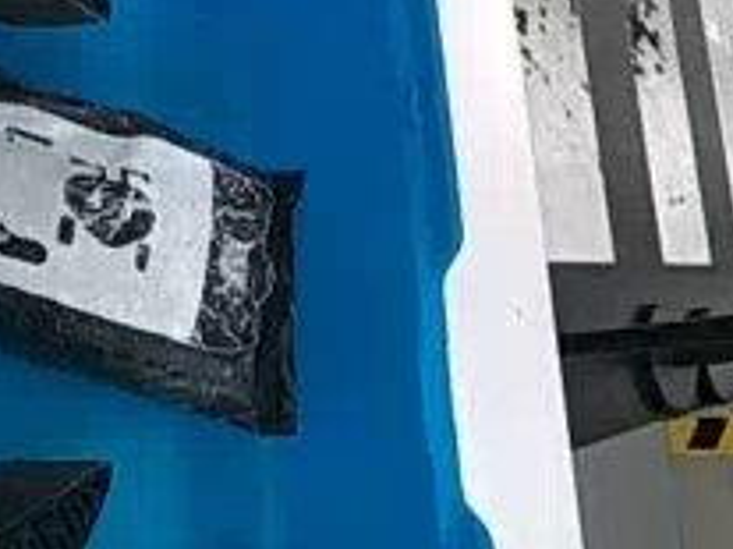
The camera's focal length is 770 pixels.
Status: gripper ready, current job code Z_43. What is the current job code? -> Z_43
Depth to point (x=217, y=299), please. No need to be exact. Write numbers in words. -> two hundred eight millimetres
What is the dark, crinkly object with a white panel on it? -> A black packet with a label
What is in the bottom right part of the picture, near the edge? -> A yellow and black marking
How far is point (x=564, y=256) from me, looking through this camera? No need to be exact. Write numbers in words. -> one thousand nine hundred fourteen millimetres
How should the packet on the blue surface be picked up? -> Gently, without squeezing or tearing it
